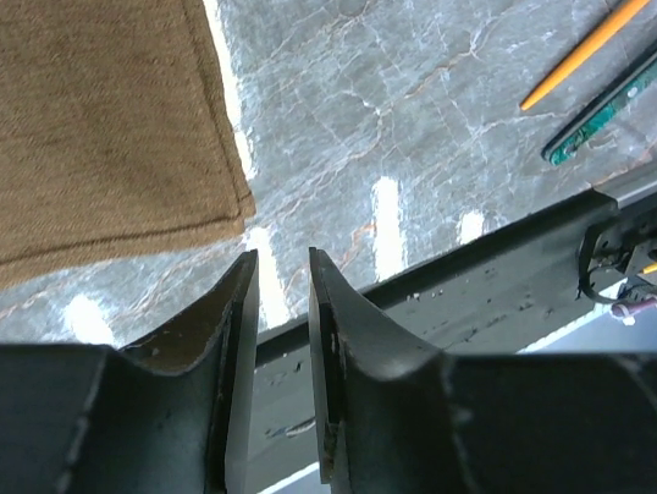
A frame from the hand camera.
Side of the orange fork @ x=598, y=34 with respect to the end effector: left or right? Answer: Right.
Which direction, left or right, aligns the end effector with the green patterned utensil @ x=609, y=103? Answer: Right.
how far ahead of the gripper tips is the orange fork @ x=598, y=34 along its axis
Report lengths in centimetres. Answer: 13.6 cm.
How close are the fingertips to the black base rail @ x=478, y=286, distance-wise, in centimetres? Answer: 20.7 cm.
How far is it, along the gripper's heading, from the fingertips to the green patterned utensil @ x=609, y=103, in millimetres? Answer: 130 mm.
